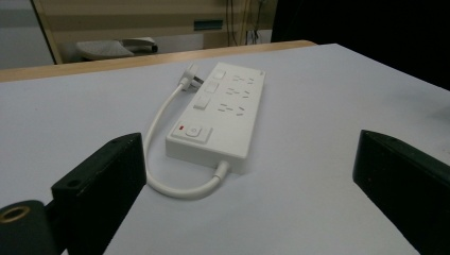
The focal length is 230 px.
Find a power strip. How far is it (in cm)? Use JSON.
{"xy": [208, 138], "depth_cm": 24.2}
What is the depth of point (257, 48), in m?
0.607
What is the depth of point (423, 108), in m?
0.396
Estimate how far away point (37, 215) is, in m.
0.054
